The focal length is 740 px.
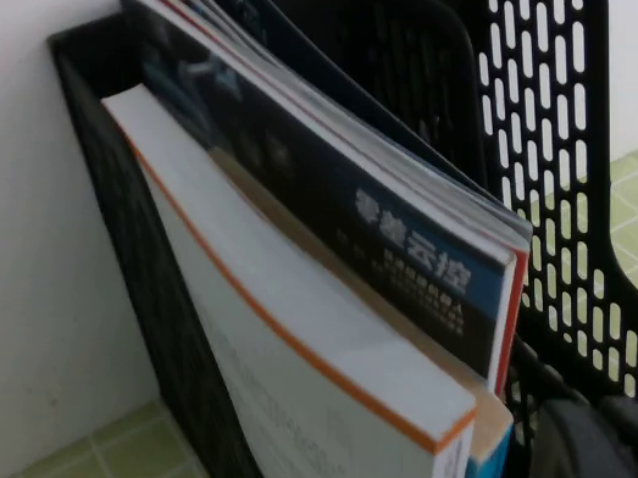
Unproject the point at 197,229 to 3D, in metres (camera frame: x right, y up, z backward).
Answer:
(-0.038, 0.003, -0.229)

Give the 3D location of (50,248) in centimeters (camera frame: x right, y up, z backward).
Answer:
(-14.7, -0.5, -40.6)

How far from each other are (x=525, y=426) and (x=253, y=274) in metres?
0.302

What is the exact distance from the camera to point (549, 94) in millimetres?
398

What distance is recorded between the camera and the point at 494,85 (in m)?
0.423

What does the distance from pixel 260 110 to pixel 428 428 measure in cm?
11.9

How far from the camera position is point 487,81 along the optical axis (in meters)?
0.426

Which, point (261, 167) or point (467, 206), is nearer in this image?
point (467, 206)

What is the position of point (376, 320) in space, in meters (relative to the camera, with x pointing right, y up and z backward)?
(0.016, -0.023, -0.206)

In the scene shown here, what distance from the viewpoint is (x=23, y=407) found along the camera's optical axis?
1.526ft

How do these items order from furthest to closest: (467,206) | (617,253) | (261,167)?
(617,253), (261,167), (467,206)

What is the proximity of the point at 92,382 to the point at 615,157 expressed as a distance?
1.695 ft

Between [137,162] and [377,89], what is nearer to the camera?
[137,162]

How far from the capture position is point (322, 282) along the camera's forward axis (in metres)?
0.213

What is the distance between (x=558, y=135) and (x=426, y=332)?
23.1cm

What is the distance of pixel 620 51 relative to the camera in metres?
0.606

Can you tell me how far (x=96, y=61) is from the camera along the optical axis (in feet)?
1.098

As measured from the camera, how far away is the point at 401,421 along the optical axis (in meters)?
0.182

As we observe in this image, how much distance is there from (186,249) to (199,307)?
0.143 feet

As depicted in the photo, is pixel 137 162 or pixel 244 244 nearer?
pixel 244 244

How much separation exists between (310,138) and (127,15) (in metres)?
0.149

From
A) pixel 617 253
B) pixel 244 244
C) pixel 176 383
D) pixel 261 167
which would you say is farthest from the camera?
pixel 617 253

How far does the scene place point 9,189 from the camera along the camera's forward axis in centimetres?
37.0
